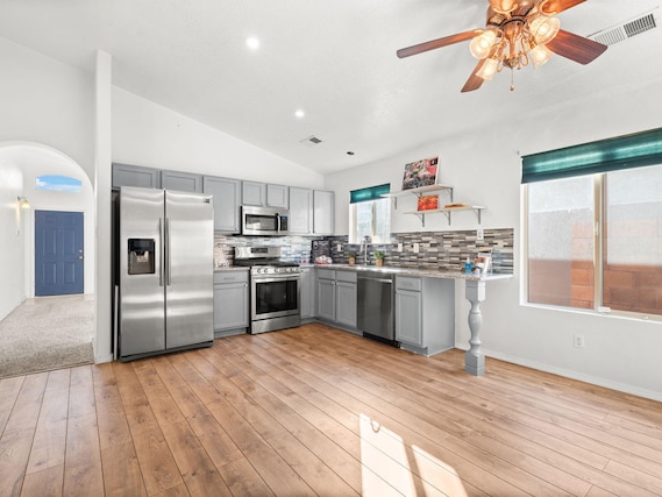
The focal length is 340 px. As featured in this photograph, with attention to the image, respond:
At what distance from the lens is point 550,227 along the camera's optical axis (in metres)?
3.45

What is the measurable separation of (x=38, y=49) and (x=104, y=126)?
129 centimetres

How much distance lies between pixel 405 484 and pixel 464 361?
1965 mm

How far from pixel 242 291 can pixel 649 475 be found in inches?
161

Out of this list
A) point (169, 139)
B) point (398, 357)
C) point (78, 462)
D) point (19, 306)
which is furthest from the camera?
point (19, 306)

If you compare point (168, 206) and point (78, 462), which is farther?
point (168, 206)

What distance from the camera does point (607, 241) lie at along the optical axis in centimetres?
308

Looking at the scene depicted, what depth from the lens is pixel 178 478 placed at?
1.82m

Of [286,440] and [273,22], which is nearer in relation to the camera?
[286,440]

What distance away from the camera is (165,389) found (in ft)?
9.65

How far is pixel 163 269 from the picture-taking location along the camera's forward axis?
384 centimetres

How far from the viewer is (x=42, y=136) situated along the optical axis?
395 centimetres

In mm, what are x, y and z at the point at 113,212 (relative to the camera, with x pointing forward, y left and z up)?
(3811, 2422, 401)

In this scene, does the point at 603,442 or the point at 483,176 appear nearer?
the point at 603,442

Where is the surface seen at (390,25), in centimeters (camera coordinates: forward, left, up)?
(255, -44, 166)

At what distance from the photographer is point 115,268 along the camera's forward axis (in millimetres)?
3732

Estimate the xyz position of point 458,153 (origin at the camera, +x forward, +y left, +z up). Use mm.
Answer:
(4056, -1519, 1132)

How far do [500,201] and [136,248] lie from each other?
4.00 m

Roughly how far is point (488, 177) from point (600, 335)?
186 centimetres

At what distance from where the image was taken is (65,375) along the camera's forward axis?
3.26 metres

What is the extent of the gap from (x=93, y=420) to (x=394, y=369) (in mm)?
2509

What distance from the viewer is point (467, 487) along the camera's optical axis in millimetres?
1749

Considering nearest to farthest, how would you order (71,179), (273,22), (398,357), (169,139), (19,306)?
(273,22) < (398,357) < (169,139) < (19,306) < (71,179)
